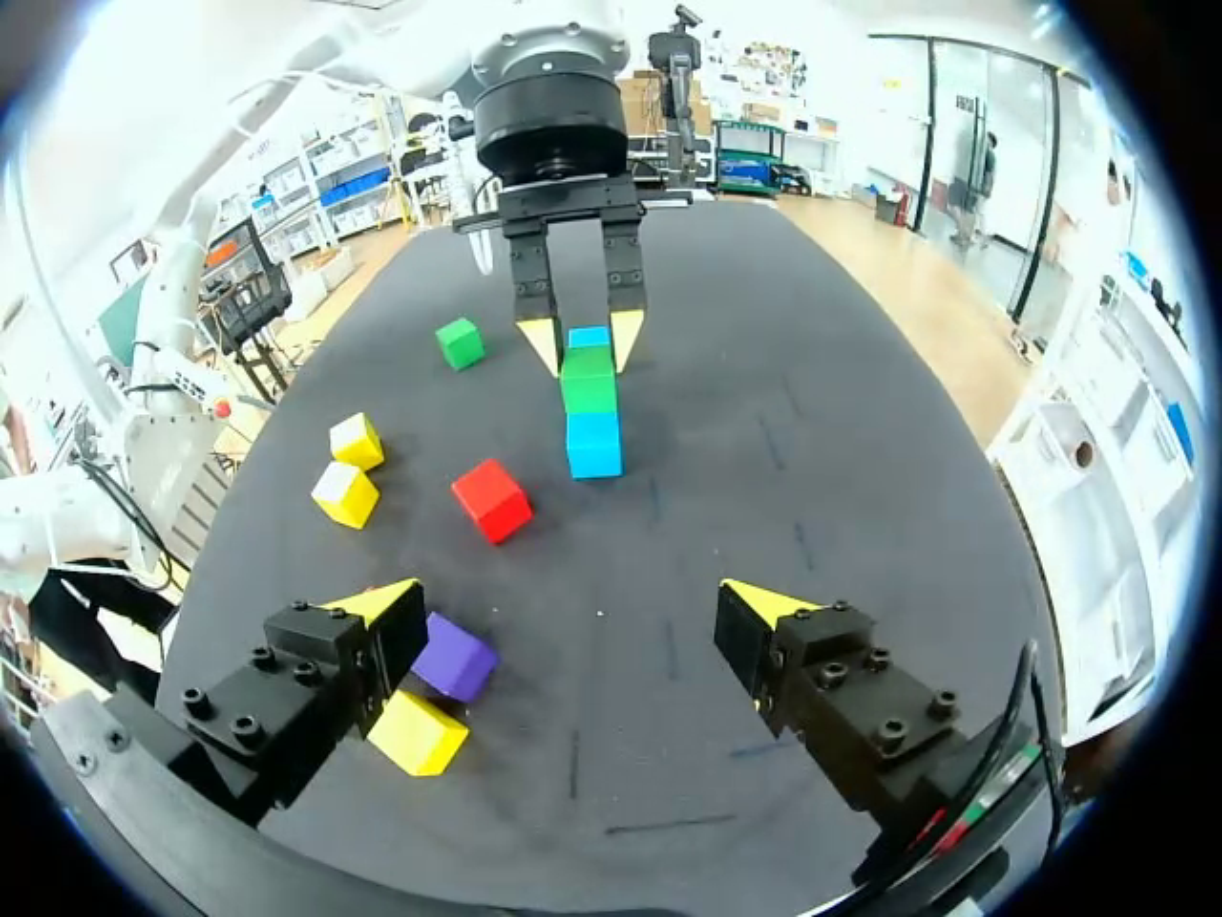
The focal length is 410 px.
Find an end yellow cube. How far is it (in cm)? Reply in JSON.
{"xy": [354, 438], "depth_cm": 25.1}
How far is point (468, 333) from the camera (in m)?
0.322
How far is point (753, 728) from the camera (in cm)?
13.9
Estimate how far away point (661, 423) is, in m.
0.271
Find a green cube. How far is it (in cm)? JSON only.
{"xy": [587, 373], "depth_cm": 22.1}
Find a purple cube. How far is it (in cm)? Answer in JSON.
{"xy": [455, 663], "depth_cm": 15.0}
